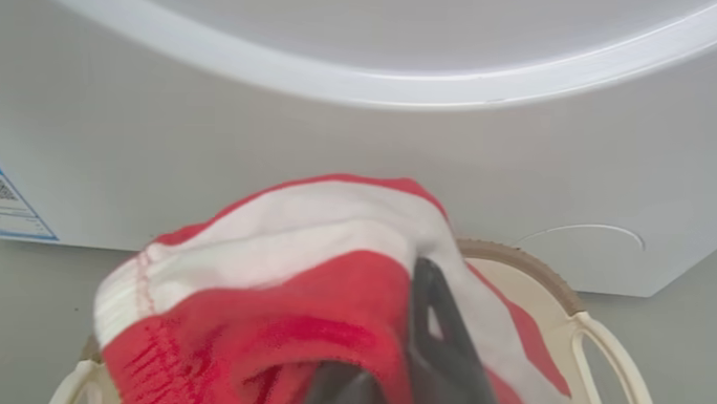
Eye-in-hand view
The distance from the surface at (463,16) to the surface at (146,222) is 11.4 inches.
The surface at (534,176) lies at a distance from the surface at (125,236) of about 12.9 inches.
In this image, the depth of the surface at (534,176) is roughly 13.2 inches.
The estimated depth of the surface at (560,60) from the camera is 11.0 inches.
The range from the camera to the surface at (571,82) is 10.9 inches.
